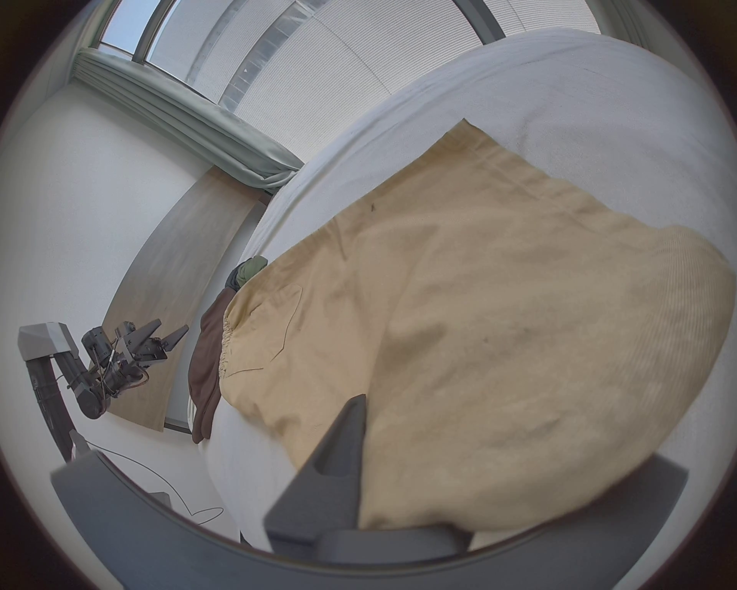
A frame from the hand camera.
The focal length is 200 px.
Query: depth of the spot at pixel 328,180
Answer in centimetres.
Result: ~44.6 centimetres
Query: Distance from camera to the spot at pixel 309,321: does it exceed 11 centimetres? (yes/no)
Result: yes
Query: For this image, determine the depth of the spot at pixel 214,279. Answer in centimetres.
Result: ~86.5 centimetres
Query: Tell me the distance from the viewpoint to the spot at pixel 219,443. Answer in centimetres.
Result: ~27.6 centimetres
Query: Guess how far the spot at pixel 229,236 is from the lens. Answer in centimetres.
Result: ~95.2 centimetres
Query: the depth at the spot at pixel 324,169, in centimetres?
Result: ~51.9 centimetres
